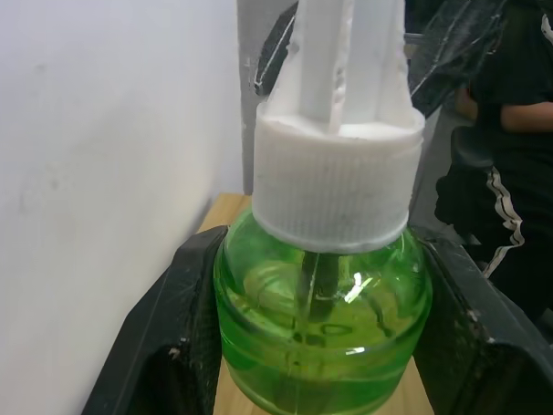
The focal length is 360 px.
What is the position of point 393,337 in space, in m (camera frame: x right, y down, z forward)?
(0.021, 0.023, 0.066)

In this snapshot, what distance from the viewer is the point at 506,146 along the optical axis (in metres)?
0.918

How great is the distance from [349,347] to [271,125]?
4.1cm

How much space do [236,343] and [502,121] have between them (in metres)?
1.034

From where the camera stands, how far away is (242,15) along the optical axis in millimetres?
609

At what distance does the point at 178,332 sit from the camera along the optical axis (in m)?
0.059

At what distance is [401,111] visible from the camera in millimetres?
59

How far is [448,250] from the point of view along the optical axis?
2.85 inches

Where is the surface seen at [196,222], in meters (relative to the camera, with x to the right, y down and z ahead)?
(-0.123, 0.022, 0.558)

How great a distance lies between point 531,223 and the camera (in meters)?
0.885

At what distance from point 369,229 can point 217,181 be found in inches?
23.62

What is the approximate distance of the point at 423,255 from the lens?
0.073m

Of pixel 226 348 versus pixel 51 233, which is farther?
pixel 51 233

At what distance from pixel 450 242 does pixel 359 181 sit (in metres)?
0.032

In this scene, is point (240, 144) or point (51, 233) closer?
point (51, 233)

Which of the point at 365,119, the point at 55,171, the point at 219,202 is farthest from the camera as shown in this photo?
the point at 219,202

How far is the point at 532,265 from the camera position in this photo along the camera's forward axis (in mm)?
893

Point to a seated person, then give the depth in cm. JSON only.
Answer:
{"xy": [521, 160], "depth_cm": 90.7}
